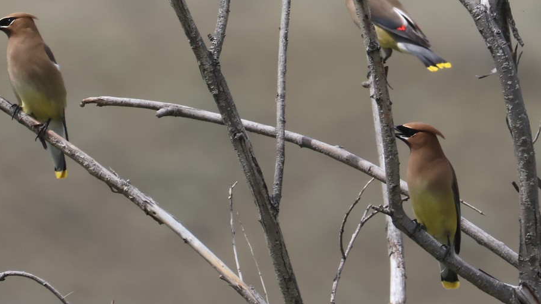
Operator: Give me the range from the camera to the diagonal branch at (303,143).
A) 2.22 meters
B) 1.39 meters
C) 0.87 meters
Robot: C
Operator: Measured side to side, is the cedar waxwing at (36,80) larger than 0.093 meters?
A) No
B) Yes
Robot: A
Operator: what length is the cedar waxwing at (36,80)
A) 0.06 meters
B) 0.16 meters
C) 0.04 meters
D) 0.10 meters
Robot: B
